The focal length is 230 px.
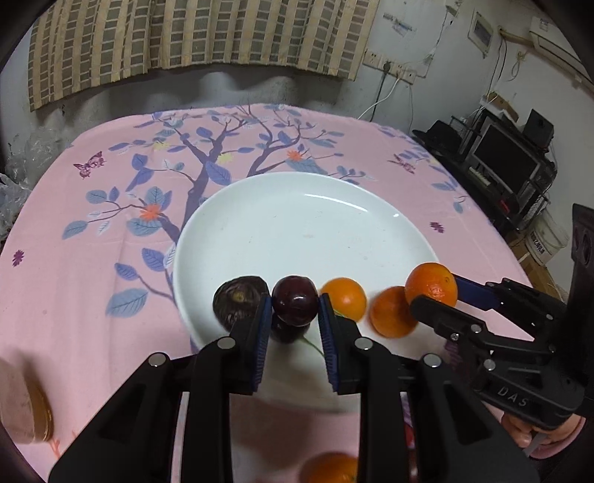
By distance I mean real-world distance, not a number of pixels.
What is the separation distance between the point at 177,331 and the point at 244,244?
10.4 centimetres

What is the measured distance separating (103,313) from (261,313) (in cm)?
15.5

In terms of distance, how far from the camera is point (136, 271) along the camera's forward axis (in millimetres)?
176

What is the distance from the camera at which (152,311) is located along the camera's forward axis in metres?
0.157

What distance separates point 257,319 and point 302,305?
0.029 m

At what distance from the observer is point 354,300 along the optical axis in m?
0.160

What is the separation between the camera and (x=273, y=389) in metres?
0.119

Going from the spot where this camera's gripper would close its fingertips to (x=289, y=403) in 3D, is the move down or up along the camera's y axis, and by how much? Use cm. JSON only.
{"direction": "down", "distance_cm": 5.6}

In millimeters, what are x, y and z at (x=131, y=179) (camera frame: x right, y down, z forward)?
(-220, -89, 244)

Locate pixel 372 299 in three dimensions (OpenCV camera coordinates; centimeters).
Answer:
(7.5, 5.1, 20.3)

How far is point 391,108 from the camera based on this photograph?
0.962 meters

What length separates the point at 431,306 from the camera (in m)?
0.120

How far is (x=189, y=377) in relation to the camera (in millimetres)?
65

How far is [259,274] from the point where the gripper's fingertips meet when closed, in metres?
0.076

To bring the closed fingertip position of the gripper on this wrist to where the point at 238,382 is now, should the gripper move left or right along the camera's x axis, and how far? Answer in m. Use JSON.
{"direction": "left", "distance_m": 0.018}

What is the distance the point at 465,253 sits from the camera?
283 millimetres

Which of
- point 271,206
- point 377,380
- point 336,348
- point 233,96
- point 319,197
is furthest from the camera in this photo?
point 233,96

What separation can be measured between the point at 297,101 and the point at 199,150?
0.758m

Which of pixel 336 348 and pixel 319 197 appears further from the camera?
pixel 319 197

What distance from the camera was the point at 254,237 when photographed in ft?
0.744

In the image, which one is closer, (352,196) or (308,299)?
(308,299)

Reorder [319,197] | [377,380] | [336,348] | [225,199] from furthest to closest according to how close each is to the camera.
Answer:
[319,197]
[225,199]
[336,348]
[377,380]

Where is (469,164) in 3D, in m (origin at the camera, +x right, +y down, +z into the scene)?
(0.938, -0.432, 0.902)

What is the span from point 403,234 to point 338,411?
0.690 ft

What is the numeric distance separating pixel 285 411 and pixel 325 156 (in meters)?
0.362

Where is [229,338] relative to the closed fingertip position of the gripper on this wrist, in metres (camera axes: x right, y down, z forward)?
(-0.025, 0.001, -0.050)

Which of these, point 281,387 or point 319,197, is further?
point 319,197
